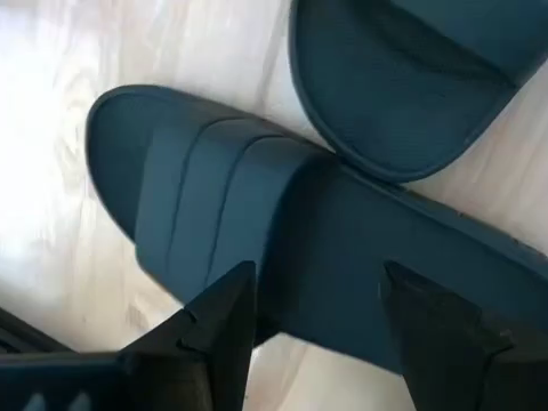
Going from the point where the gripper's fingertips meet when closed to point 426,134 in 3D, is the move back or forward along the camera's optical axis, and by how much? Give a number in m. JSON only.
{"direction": "forward", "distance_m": 0.033}

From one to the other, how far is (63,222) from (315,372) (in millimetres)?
191

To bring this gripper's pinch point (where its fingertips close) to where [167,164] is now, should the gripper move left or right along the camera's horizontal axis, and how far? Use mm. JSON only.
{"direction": "left", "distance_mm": 58}

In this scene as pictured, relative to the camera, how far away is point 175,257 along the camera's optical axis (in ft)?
0.539

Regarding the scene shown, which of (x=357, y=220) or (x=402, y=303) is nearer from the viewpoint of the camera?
(x=402, y=303)

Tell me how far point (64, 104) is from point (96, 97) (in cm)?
2.6

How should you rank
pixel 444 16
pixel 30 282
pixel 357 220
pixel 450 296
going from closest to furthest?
pixel 450 296 → pixel 444 16 → pixel 357 220 → pixel 30 282

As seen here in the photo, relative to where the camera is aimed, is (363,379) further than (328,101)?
Yes

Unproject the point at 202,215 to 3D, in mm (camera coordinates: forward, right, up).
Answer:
(153, -29, -4)

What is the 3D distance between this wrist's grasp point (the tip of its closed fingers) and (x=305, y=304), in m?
0.080

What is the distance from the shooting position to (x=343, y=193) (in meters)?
0.162

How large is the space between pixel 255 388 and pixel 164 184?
143 mm

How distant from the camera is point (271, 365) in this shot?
0.216 m

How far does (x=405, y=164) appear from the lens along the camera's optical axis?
148 millimetres

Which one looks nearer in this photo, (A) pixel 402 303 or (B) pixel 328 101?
(A) pixel 402 303

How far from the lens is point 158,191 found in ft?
0.529

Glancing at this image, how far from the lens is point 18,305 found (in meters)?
0.295

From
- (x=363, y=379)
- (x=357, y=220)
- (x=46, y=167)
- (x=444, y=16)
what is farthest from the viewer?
(x=46, y=167)

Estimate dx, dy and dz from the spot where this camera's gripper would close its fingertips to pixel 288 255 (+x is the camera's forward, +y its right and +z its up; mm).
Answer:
(63, -6, -3)

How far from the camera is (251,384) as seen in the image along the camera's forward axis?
225mm

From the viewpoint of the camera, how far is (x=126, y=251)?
238mm

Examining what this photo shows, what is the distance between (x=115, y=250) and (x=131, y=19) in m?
0.138

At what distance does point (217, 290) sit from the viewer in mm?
84

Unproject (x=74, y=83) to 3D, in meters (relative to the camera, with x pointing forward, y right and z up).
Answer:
(0.217, -0.116, 0.071)

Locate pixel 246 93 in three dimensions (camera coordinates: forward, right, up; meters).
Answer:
(0.182, -0.014, 0.055)

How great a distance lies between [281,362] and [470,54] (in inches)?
7.09

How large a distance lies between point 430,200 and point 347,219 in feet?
0.121
